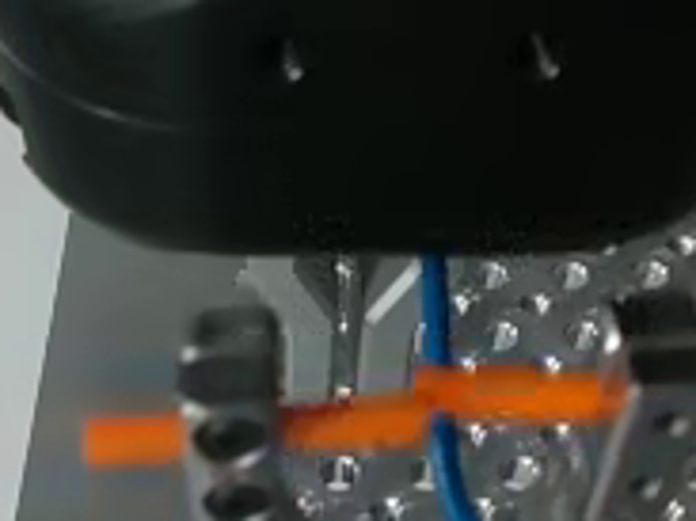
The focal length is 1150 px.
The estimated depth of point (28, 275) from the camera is 31.7cm.
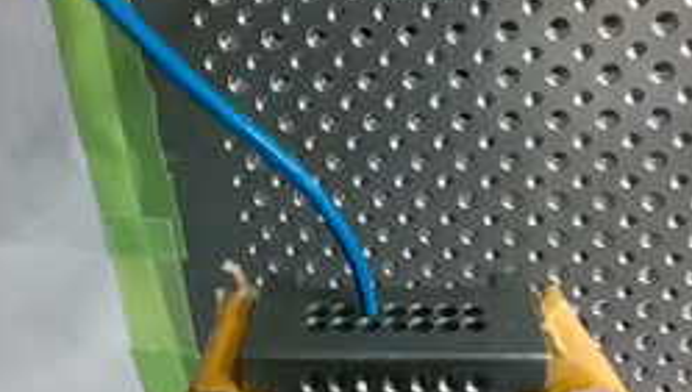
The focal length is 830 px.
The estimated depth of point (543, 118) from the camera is 35.3cm.
